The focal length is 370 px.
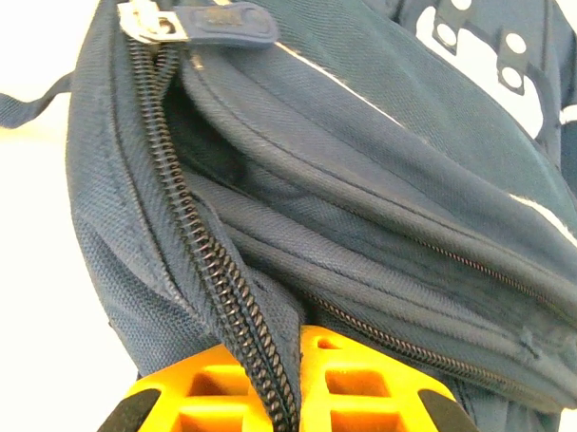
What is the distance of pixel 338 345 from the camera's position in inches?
3.17

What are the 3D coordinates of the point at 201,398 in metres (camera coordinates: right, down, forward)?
(-0.014, 0.030, 0.061)

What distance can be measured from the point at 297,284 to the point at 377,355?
0.031m

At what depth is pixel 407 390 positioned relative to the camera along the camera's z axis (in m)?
0.063

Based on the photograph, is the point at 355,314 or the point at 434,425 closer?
the point at 434,425

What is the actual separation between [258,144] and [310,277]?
0.038 metres

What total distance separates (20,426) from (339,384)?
0.226 meters

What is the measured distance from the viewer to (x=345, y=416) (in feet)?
0.194

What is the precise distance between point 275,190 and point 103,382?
0.621 feet

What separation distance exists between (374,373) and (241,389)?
2.5 cm

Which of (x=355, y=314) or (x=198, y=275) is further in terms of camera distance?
(x=355, y=314)

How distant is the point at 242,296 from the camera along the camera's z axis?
6.5 centimetres

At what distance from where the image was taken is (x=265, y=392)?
0.203ft

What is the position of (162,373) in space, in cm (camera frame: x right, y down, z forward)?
(-2.3, 2.9, 6.9)

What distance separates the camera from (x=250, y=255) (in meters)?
0.099

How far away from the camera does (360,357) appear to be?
0.244 feet

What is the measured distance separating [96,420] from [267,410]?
0.704 ft

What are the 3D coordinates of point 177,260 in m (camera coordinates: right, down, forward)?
(-0.020, 0.008, 0.066)

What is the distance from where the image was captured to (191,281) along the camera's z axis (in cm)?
6.5

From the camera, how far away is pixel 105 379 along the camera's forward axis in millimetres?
223
